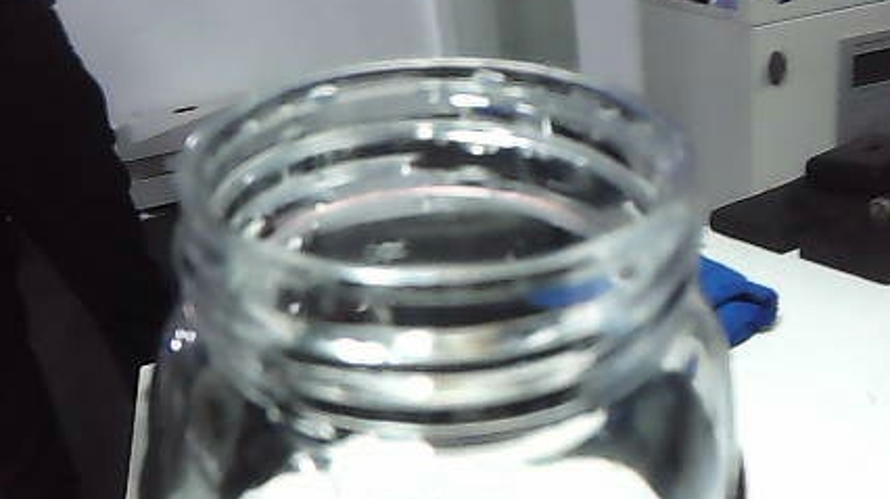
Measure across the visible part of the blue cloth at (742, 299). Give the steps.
Real size ≈ 4.2 cm
Endpoints: (725, 266), (759, 330)
Size in the image = √((759 - 725)² + (330 - 266)²) = 72 px
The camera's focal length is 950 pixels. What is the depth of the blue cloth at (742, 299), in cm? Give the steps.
Distance from the camera = focal length × real size / size in the image = 950 × 4.2 / 72 = 55.4 cm
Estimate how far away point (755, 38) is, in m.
1.638
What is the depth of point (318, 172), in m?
0.095
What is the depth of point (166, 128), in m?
3.532
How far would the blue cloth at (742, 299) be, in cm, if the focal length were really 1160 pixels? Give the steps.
Distance from the camera = focal length × real size / size in the image = 1160 × 4.2 / 72 = 67.7 cm
